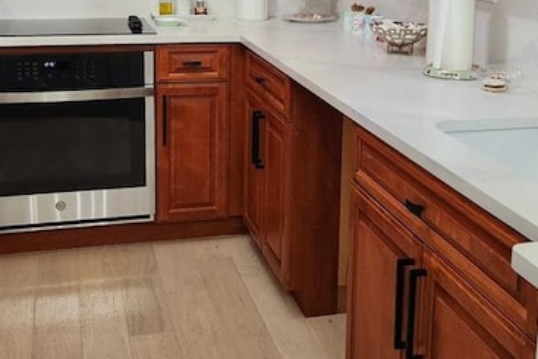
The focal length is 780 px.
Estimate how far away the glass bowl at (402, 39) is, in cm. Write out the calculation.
Edge pixels: (373, 33), (426, 39)
Physical size ≈ 17.9 cm
Size in the image = √((426 - 373)² + (39 - 33)²) = 53 px
Depth = focal length · physical size / size in the image = 780 · 17.9 / 53 = 263.4 cm
